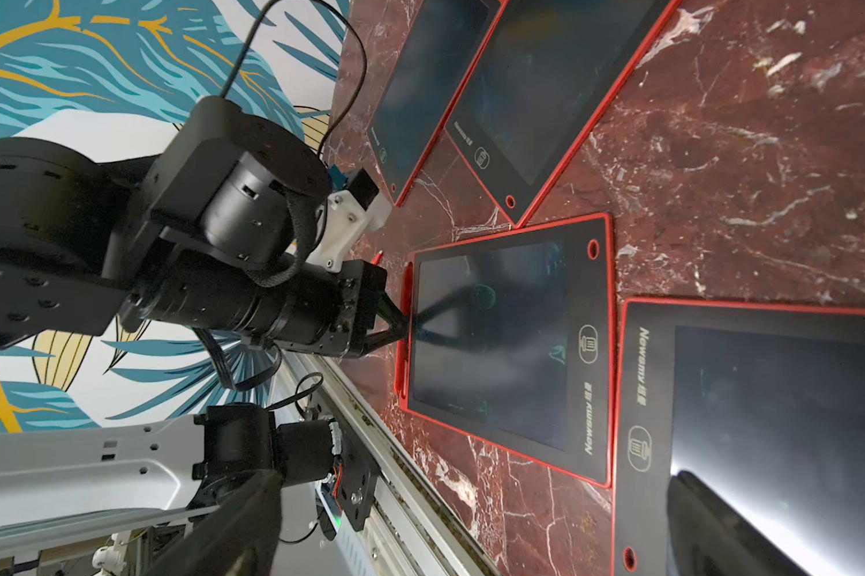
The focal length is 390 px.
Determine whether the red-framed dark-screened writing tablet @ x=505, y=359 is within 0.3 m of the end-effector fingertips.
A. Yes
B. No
A. Yes
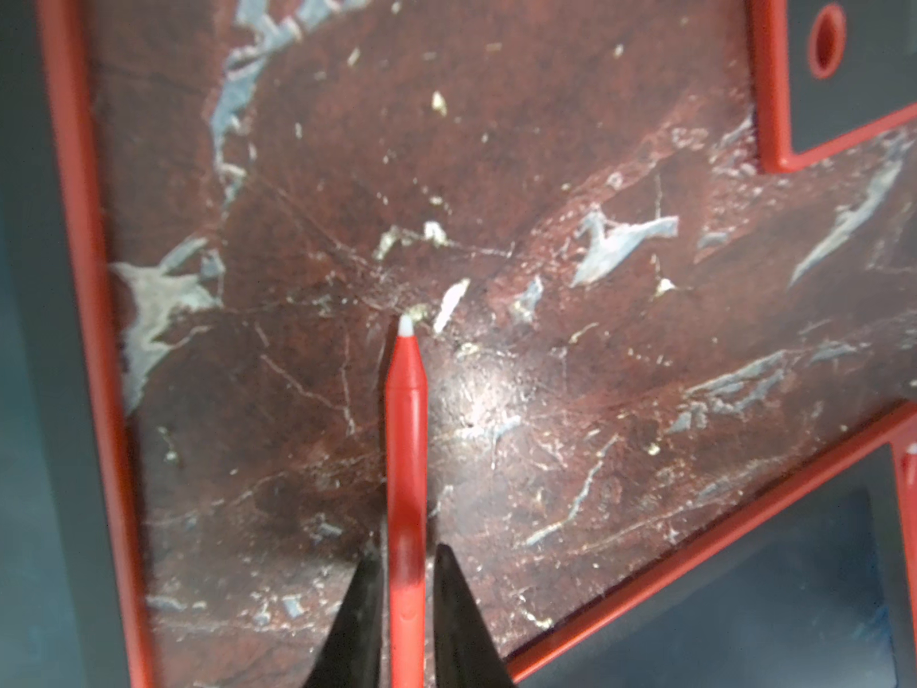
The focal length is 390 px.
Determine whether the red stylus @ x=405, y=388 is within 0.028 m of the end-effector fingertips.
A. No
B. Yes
A. No
